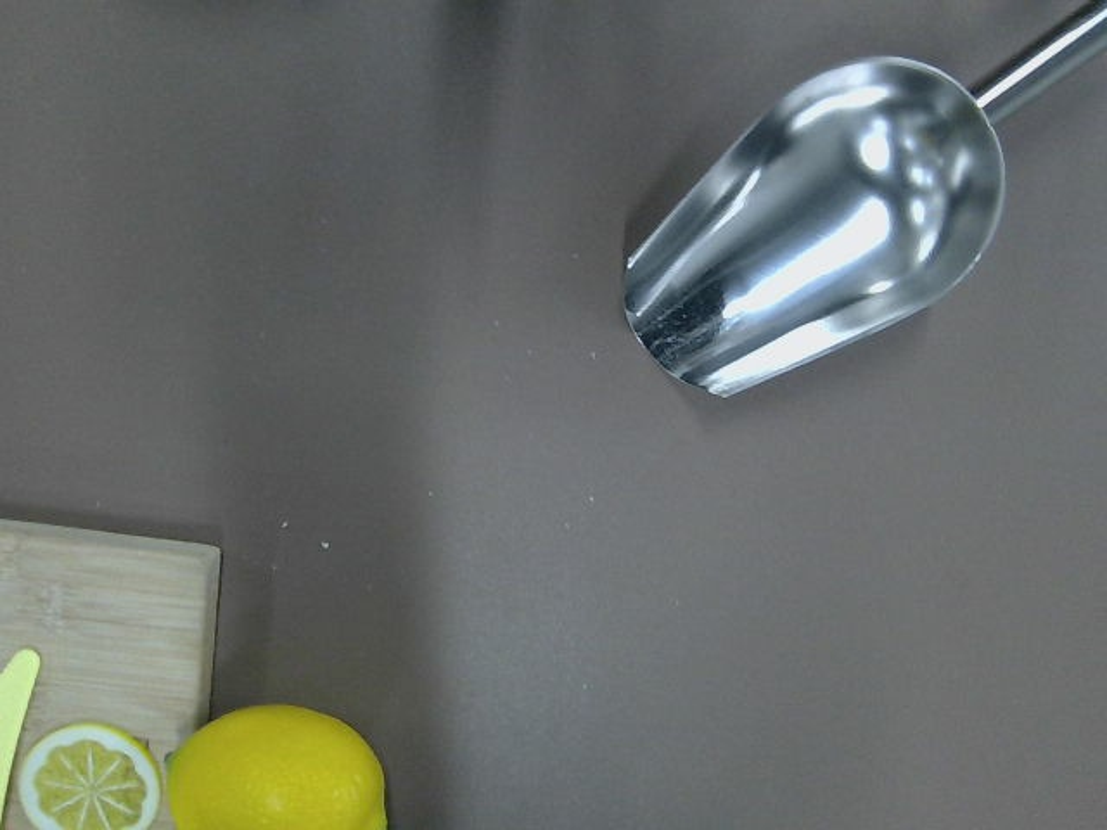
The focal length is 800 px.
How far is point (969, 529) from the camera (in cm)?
35.7
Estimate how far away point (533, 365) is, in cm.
34.3
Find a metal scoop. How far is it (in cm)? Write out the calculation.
Pixel: (813, 215)
Opposite edges: (822, 72), (936, 299)
Size in pixels = √((936 - 822)² + (299 - 72)²) = 254 px
True size ≈ 9.7 cm
Distance from the camera = focal length · true size / size in pixels = 800 · 9.7 / 254 = 30.6 cm
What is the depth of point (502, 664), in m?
0.360
